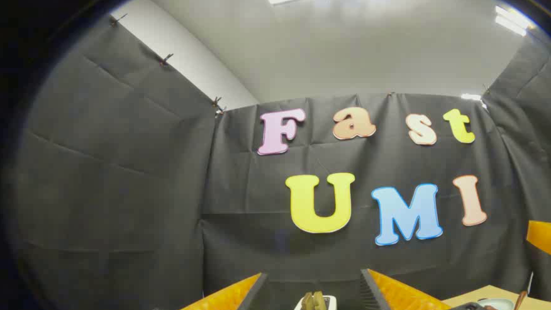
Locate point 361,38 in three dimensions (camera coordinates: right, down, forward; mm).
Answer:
(891, -1636, 1854)

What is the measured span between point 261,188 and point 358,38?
2216 millimetres

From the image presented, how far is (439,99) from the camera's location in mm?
969

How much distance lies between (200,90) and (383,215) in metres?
1.50

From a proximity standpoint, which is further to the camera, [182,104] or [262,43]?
[262,43]

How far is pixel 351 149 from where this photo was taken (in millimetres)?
1032

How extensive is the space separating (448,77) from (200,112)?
297.9cm

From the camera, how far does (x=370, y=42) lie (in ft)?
6.14

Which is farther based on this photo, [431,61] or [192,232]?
[431,61]

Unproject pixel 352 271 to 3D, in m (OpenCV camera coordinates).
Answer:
(0.337, 0.602, 0.719)

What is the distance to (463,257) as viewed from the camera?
0.48m

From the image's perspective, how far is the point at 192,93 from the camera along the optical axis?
50.62 inches

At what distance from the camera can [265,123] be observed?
133.6 centimetres

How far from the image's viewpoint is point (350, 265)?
73.8 centimetres

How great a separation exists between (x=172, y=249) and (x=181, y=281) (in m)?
0.21

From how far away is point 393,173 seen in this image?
883 millimetres

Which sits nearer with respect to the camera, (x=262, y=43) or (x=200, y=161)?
(x=200, y=161)

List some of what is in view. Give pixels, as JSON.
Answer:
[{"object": "small bowl", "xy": [495, 305]}]
